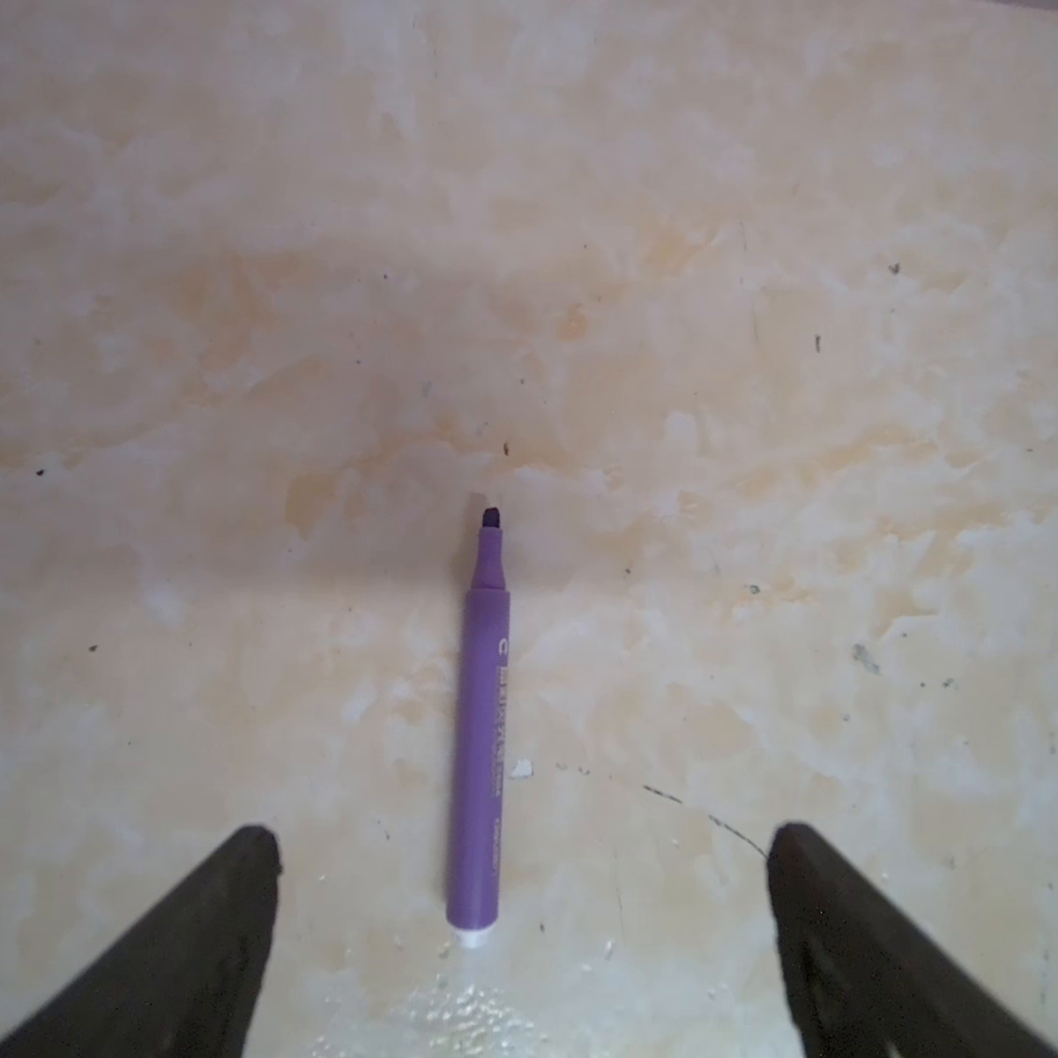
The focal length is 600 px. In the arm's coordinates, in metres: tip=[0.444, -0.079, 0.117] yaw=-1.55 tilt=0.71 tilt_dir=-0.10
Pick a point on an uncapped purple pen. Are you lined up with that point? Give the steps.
Uncapped purple pen: at (477, 732)
Going straight down, the gripper lands at: (492, 772)
Offset right in the picture: about -0.005 m
Offset up in the picture: about 0.011 m
Picture right, in the arm's axes = (cos(yaw), sin(yaw)) = (cos(-1.55), sin(-1.55)) = (0.021, -1.000)
Picture up, in the arm's axes = (-sin(yaw), cos(yaw)) = (1.000, 0.021)
Move = offset right * picture right + offset up * picture up = -0.005 * (0.021, -1.000) + 0.011 * (1.000, 0.021) = (0.011, 0.005) m
New position = tip + move = (0.444, -0.079) + (0.011, 0.005) = (0.455, -0.074) m
Distance to move = sqrt(0.011^2 + 0.005^2) = 0.012 m
Lined up (within 0.02 m)? 0.012 < 0.02, so yes
